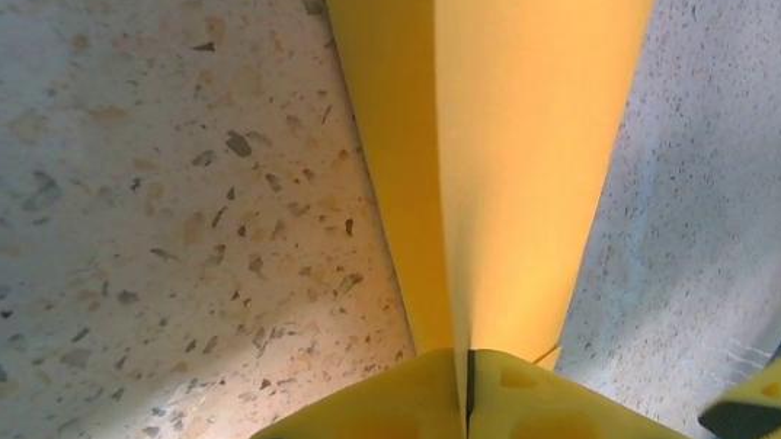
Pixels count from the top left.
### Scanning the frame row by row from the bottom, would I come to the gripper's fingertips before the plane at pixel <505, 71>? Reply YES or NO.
YES

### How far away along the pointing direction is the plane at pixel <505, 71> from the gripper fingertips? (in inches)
2.6 in

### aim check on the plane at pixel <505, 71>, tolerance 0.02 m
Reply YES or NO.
NO

